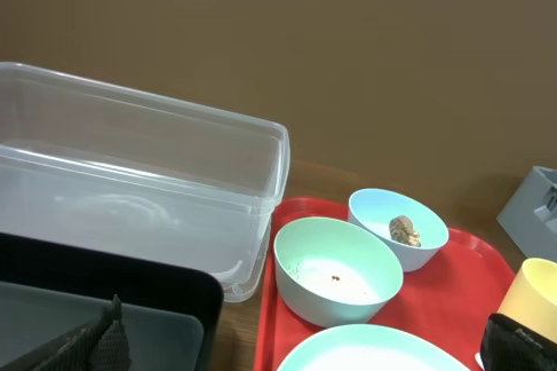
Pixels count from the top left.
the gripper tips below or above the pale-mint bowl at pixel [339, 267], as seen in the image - below
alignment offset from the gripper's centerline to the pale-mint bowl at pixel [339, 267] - right by 3.4cm and down by 15.1cm
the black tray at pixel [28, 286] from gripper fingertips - 28.2cm
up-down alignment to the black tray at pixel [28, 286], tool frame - down by 10.9cm
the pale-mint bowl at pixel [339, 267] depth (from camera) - 37.2cm
